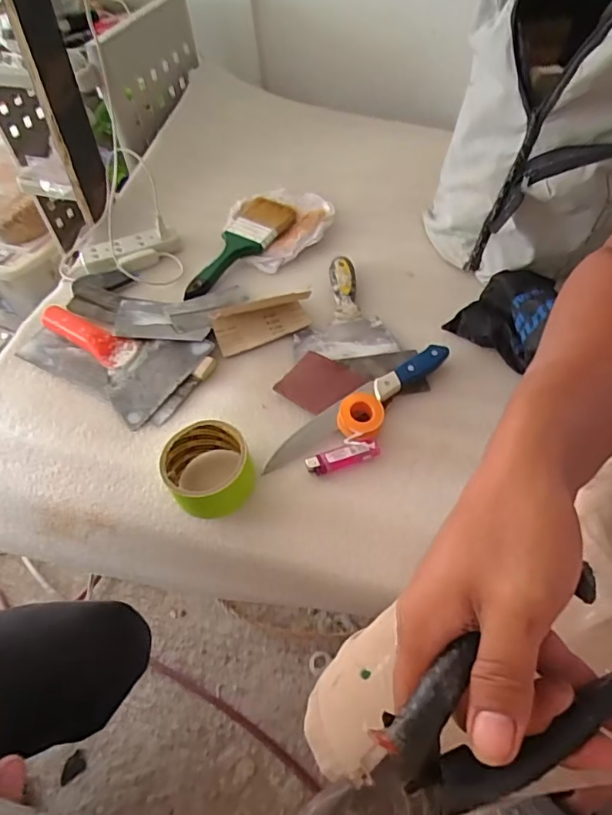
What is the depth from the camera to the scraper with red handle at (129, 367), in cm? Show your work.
Edges: (42, 322), (216, 364)
True size parallel to the image plane ≈ 22.5 cm
Size in the image = √((216 − 42)² + (364 − 322)²) = 179 px
Focal length ≈ 540 px
Depth = focal length × true size ÷ size in the image = 540 × 22.5 ÷ 179 = 67.9 cm
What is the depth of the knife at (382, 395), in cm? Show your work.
Edges: (266, 462), (448, 349)
True size parallel to the image plane ≈ 24.2 cm
Size in the image = √((448 − 266)² + (462 − 349)²) = 214 px
Depth = focal length × true size ÷ size in the image = 540 × 24.2 ÷ 214 = 61.1 cm
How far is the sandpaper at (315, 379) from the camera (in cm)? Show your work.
Edges: (273, 389), (367, 380)
True size parallel to the image plane ≈ 11.1 cm
Size in the image = √((367 − 273)² + (389 − 380)²) = 94 px
Depth = focal length × true size ÷ size in the image = 540 × 11.1 ÷ 94 = 63.8 cm
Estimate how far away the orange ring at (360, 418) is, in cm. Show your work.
Edges: (360, 391), (360, 440)
True size parallel to the image plane ≈ 5.3 cm
Size in the image = 440 − 391 = 49 px
Depth = focal length × true size ÷ size in the image = 540 × 5.3 ÷ 49 = 58.4 cm
